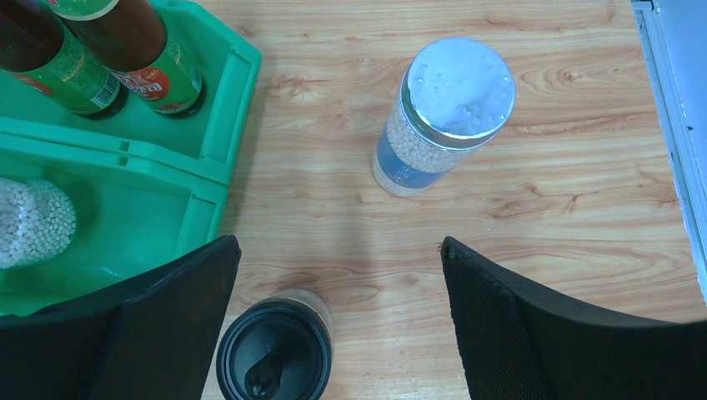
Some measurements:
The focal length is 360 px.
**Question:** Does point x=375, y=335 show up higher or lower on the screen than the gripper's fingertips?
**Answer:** Point x=375, y=335 is lower in the photo.

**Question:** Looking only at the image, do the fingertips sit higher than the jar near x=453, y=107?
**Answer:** No.

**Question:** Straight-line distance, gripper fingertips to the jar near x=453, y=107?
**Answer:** About 91 mm straight-line.

